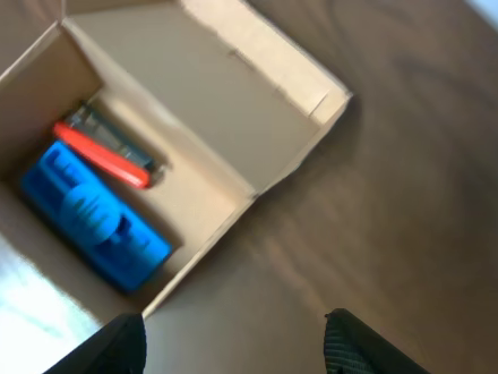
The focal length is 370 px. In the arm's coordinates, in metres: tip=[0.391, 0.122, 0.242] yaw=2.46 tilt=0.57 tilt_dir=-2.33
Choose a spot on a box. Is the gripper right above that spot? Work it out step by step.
Box: at (194, 74)
Going straight down, the gripper lands at: (220, 278)
Gap right in the picture ≈ -0.025 m
Gap up in the picture ≈ 0.168 m
Picture right, in the arm's axes = (cos(yaw), sin(yaw)) = (cos(2.46), sin(2.46)) = (-0.777, 0.630)
Picture up, in the arm's axes = (-sin(yaw), cos(yaw)) = (-0.630, -0.777)
Move = gap right × picture right + gap up × picture up = -0.025 × (-0.777, 0.630) + 0.168 × (-0.630, -0.777) = (-0.086, -0.146) m
Target = tip + move = (0.391, 0.122) + (-0.086, -0.146) = (0.305, -0.024) m
Length of the move = √((-0.086)² + (-0.146)²) = 0.169 m
Lined up (within 0.02 m)? 0.169 ≥ 0.02, so no
